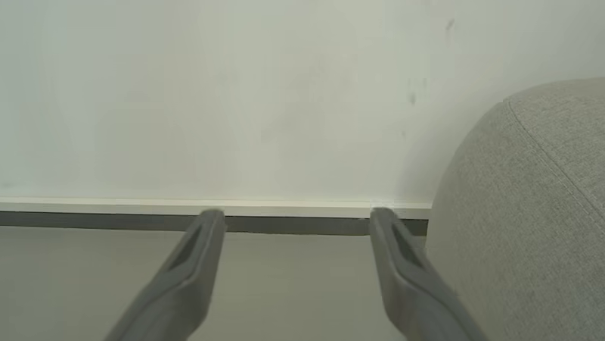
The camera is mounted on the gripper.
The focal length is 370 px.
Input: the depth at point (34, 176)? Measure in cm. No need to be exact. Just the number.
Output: 63
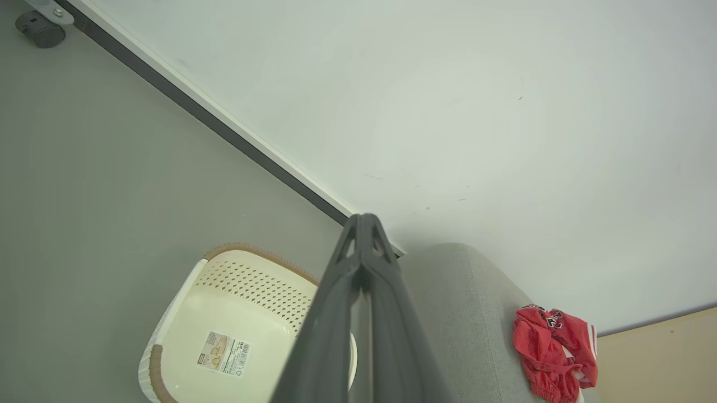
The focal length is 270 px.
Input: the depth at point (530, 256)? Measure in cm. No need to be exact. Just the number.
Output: 91
